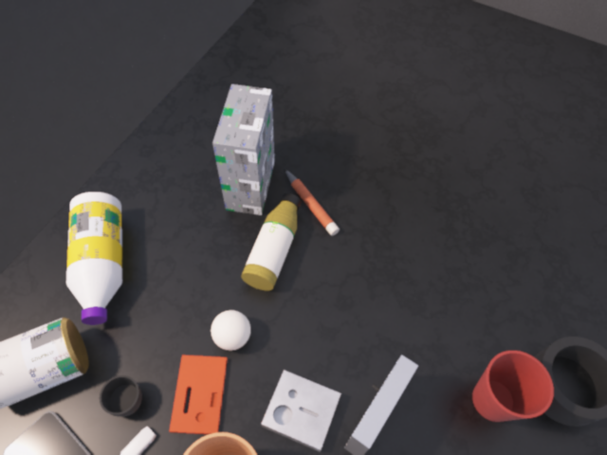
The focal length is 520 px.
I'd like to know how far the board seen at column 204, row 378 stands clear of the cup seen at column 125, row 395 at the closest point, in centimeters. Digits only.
4.0
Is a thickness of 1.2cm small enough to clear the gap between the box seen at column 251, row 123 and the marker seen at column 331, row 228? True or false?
True
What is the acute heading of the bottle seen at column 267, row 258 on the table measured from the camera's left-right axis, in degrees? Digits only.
72
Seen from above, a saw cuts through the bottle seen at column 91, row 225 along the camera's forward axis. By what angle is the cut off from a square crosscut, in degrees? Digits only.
79
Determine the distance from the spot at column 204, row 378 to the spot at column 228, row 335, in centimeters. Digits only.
6.6
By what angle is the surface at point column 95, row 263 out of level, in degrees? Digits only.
18
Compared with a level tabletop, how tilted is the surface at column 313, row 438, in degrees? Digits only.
0
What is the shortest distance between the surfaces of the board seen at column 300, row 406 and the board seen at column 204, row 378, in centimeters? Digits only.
5.2
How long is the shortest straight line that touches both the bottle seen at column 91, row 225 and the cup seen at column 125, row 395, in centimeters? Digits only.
7.7
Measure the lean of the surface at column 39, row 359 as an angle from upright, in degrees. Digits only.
65
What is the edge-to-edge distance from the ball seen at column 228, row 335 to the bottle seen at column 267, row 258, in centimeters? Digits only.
5.0
